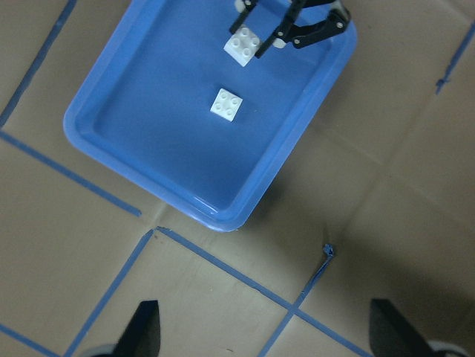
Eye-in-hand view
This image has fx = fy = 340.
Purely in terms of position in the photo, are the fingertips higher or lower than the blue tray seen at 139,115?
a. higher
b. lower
b.

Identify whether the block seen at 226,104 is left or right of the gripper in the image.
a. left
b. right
a.

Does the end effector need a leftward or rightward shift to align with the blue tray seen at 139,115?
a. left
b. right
a.

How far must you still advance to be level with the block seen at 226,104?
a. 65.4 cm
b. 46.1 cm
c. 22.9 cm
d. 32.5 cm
d.

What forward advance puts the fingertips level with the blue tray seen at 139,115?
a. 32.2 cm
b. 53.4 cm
a.

